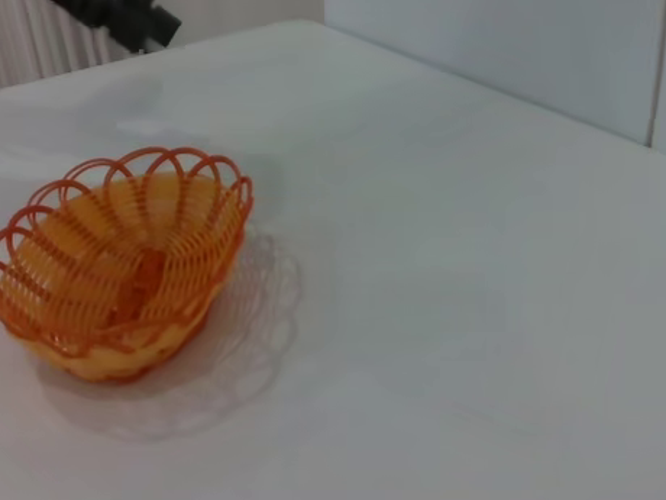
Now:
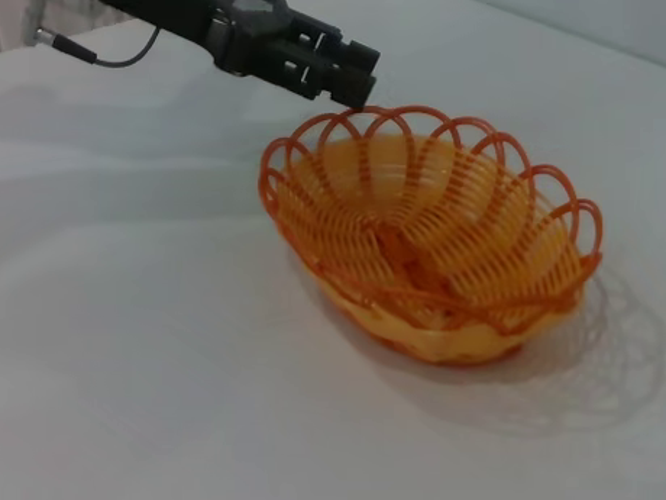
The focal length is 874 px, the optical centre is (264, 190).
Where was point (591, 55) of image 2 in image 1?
[510, 107]
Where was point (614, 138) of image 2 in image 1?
[529, 184]
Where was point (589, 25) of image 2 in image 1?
[509, 79]
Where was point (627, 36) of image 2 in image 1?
[543, 90]
